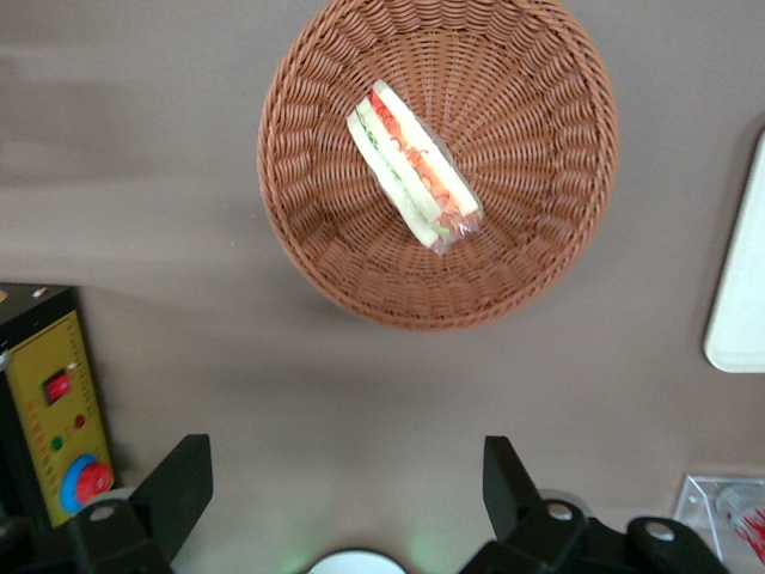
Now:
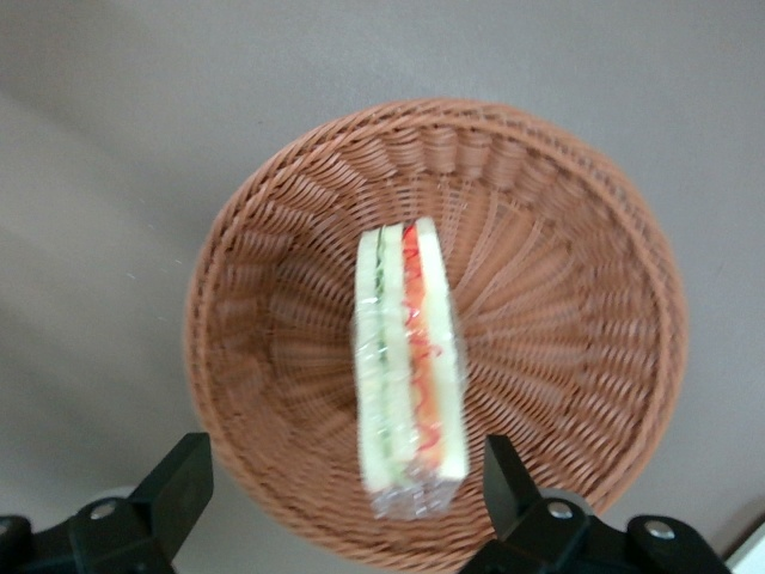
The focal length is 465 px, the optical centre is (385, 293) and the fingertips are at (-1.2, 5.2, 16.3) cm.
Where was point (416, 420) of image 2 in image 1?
[433, 195]
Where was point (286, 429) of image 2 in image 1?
[382, 277]
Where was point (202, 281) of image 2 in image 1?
[273, 208]
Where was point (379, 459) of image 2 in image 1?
[424, 228]
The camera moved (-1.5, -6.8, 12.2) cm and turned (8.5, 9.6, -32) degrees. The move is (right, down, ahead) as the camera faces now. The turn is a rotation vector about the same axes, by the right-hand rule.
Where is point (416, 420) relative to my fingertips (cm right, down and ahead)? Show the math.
Match in image 1: (433, 195)
Lens distortion: small
With the camera's turn undone = (433, 195) rotated by (-8.5, -9.6, 32) degrees = (383, 281)
Shift in y = 281 − 420 = -139 px
Pixels from centre = 281 − 293 = -12 px
Depth = (focal length × move down − pixels from centre × move ahead) / shift = (465 × (-6.8) − (-12) × 12.2) / (-139) = (-3162 − (-146.4)) / (-139) = -3015.6 / (-139) = 21.7 cm
Right of the camera = (x − centre x) × depth / focal length = (416 − 385) × 21.7 / 465 = 1.4 cm
Down from the camera = (y − centre y) × depth / focal length = (420 − 293) × 21.7 / 465 = 5.9 cm
From the fingertips = (right, down, depth) − fingertips = (1.4, 5.9, 21.7) − (-1.2, 5.2, 16.3) = (2.6, 0.7, 5.4) cm
Between the fingers? no
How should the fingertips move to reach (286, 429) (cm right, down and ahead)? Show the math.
Match in image 1: (382, 277)
Lens distortion: small
With the camera's turn undone = (382, 277) rotated by (-8.5, -9.6, 32) degrees = (297, 322)
Shift in y = 322 − 429 = -107 px
Pixels from centre = 322 − 293 = 29 px
Depth = (focal length × move down − pixels from centre × move ahead) / shift = (465 × (-6.8) − 29 × 12.2) / (-107) = (-3162 − 353.8) / (-107) = -3515.8 / (-107) = 32.9 cm
Right of the camera = (x − centre x) × depth / focal length = (286 − 385) × 32.9 / 465 = -7.0 cm
Down from the camera = (y − centre y) × depth / focal length = (429 − 293) × 32.9 / 465 = 9.6 cm
From the fingertips = (right, down, depth) − fingertips = (-7.0, 9.6, 32.9) − (-1.2, 5.2, 16.3) = (-5.8, 4.4, 16.6) cm
Between the fingers? no
